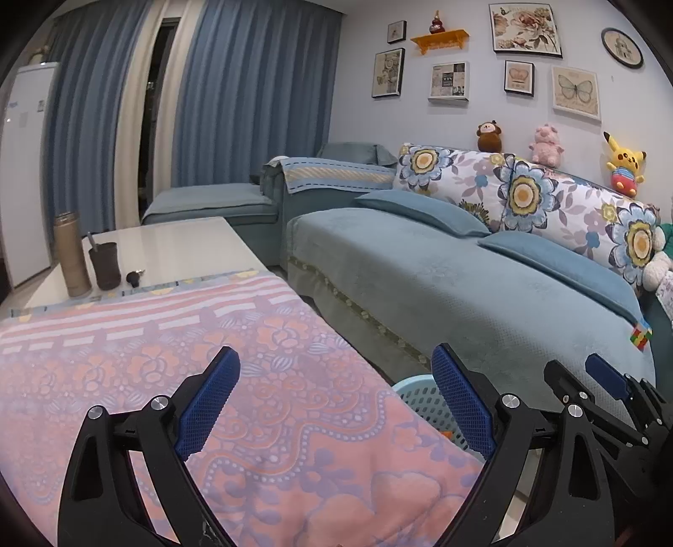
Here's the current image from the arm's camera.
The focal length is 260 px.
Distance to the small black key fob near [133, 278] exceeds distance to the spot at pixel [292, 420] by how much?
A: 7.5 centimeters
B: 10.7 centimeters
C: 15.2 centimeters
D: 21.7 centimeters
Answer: D: 21.7 centimeters
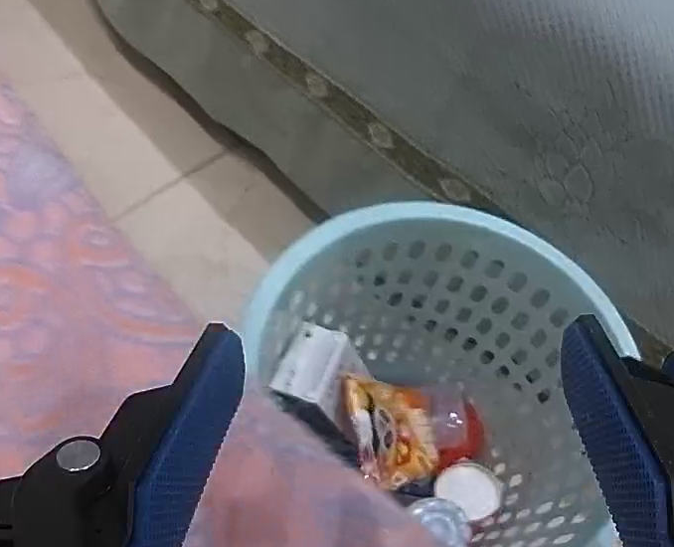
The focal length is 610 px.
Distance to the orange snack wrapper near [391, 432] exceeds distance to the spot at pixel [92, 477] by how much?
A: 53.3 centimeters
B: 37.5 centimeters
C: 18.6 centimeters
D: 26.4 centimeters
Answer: B: 37.5 centimeters
